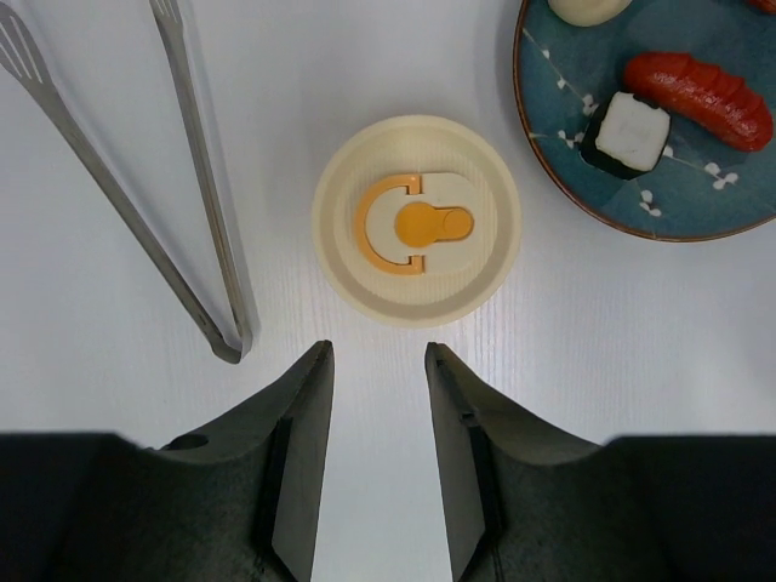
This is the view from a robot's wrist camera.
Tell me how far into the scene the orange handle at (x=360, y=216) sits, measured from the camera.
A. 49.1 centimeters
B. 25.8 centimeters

B. 25.8 centimeters

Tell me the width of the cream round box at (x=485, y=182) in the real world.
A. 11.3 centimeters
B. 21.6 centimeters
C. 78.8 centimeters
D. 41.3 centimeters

A. 11.3 centimeters

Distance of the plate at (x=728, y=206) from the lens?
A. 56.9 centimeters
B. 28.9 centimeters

B. 28.9 centimeters

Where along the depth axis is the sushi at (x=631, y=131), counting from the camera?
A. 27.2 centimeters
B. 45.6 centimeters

A. 27.2 centimeters

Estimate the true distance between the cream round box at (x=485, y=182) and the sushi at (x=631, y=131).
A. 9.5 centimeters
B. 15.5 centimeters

A. 9.5 centimeters

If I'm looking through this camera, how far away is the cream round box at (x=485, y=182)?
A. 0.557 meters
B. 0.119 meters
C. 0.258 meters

C. 0.258 meters

